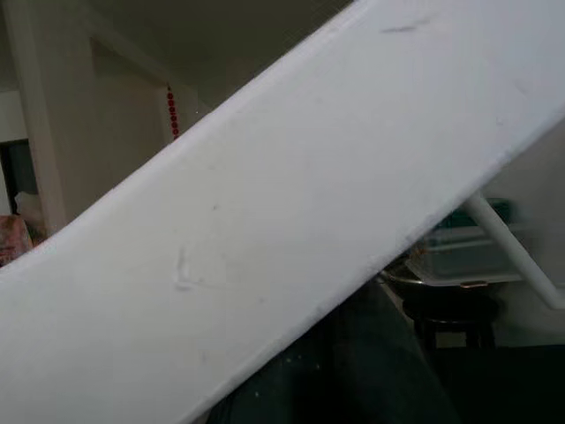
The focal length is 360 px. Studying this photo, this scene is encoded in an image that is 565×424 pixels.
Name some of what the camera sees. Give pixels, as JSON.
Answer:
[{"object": "broad white leg", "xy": [264, 256]}]

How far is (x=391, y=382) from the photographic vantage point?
2.90 inches

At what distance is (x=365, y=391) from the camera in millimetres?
73
